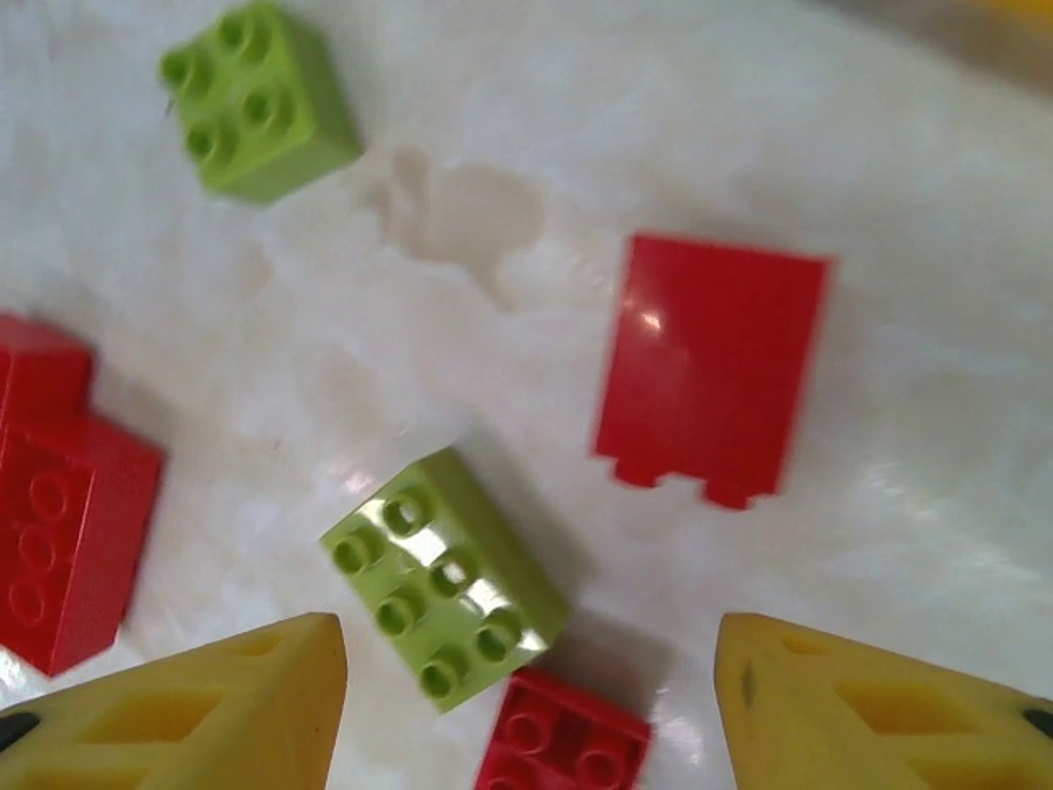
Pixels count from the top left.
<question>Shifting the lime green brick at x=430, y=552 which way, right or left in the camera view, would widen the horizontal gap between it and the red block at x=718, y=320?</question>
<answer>left</answer>
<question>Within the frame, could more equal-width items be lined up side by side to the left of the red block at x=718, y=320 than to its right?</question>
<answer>yes</answer>
